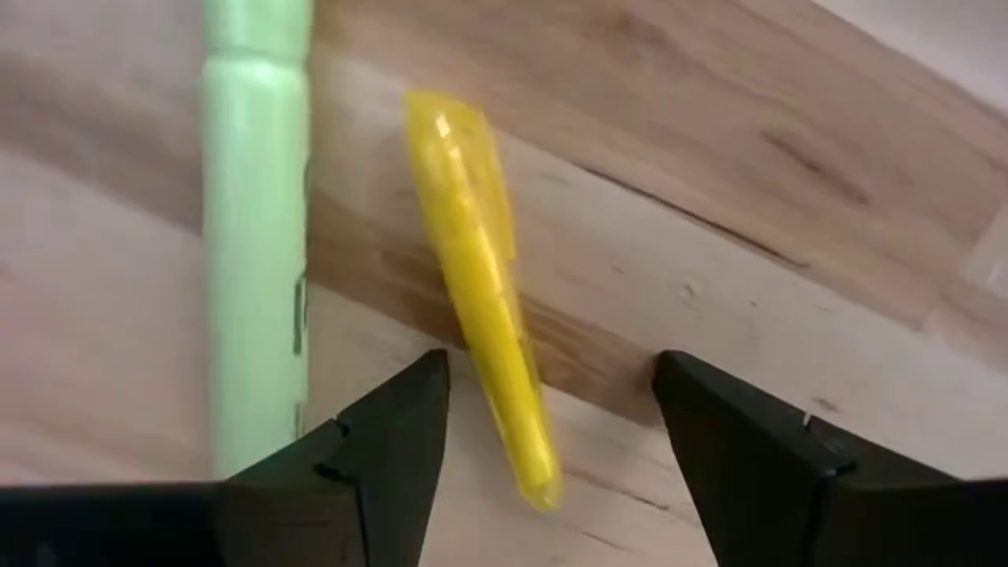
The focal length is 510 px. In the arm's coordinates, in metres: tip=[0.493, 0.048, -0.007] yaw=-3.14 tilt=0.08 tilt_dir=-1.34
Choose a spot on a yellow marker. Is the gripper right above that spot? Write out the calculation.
Yellow marker: at (457, 167)
Where the gripper would land: (564, 373)
Offset right in the image ≈ -0.021 m
Offset up in the image ≈ 0.044 m
Image right, in the arm's axes = (cos(yaw), sin(yaw)) = (cos(-3.14), sin(-3.14)) = (-1.000, -0.002)
Image up, in the arm's axes = (-sin(yaw), cos(yaw)) = (0.002, -1.000)
Move = offset right × image right + offset up × image up = -0.021 × (-1.000, -0.002) + 0.044 × (0.002, -1.000) = (0.021, -0.044) m
New position = tip + move = (0.493, 0.048) + (0.021, -0.044) = (0.514, 0.004) m
Distance to move = √(0.021² + (-0.044)²) = 0.049 m
Lined up (within 0.02 m)? 0.049 ≥ 0.02, so no
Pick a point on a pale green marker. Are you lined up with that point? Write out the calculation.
Pale green marker: at (257, 29)
Where the gripper would land: (564, 373)
Offset right in the image ≈ -0.052 m
Offset up in the image ≈ 0.065 m
Image right, in the arm's axes = (cos(yaw), sin(yaw)) = (cos(-3.14), sin(-3.14)) = (-1.000, -0.002)
Image up, in the arm's axes = (-sin(yaw), cos(yaw)) = (0.002, -1.000)
Move = offset right × image right + offset up × image up = -0.052 × (-1.000, -0.002) + 0.065 × (0.002, -1.000) = (0.052, -0.065) m
New position = tip + move = (0.493, 0.048) + (0.052, -0.065) = (0.545, -0.017) m
Distance to move = √(0.052² + (-0.065)²) = 0.083 m
Lined up (within 0.02 m)? 0.083 ≥ 0.02, so no
